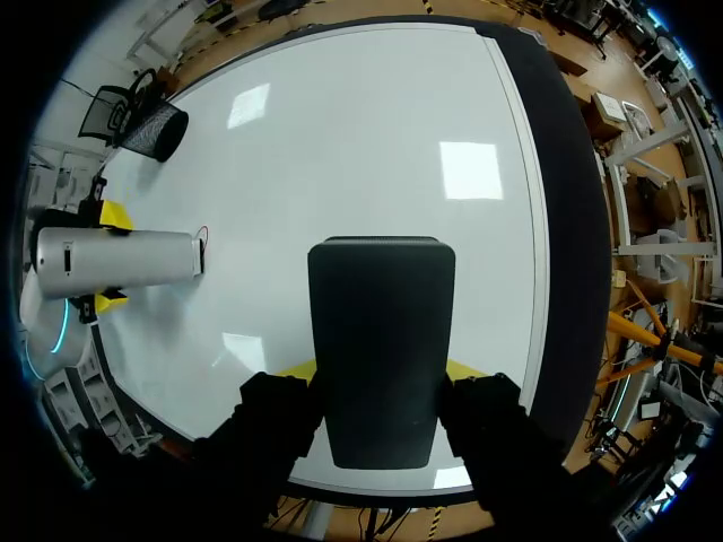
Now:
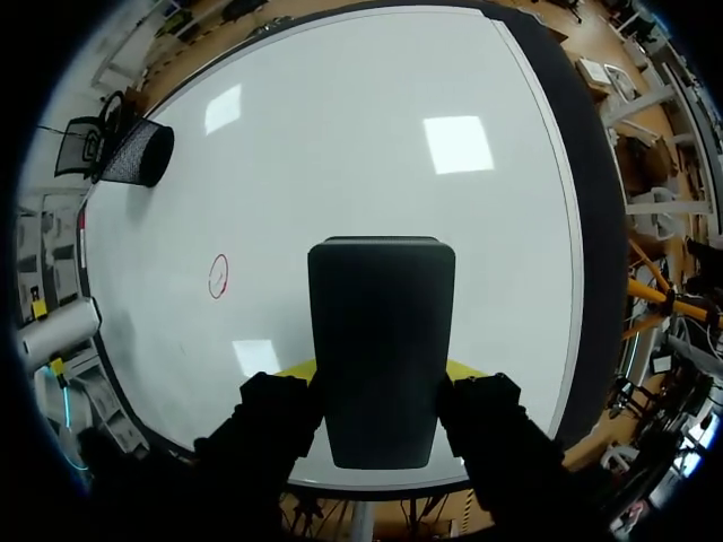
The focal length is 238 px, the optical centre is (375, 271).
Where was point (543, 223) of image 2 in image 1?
[502, 227]
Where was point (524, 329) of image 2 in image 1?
[472, 337]
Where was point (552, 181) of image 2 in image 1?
[517, 187]
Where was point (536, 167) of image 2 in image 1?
[499, 172]
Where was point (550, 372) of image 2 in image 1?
hidden
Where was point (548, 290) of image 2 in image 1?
[502, 300]
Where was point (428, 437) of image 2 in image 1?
on the gripper
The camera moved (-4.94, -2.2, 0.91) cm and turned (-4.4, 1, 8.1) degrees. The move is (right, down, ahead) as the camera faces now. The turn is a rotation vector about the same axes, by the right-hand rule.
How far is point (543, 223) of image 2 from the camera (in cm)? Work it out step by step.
Match in image 1: (502, 227)
Lens distortion: too large to triangulate
Depth by eye ~ 16.3 cm
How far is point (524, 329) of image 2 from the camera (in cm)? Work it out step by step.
Match in image 1: (472, 337)
Lens distortion: too large to triangulate
Depth by eye ~ 17.7 cm
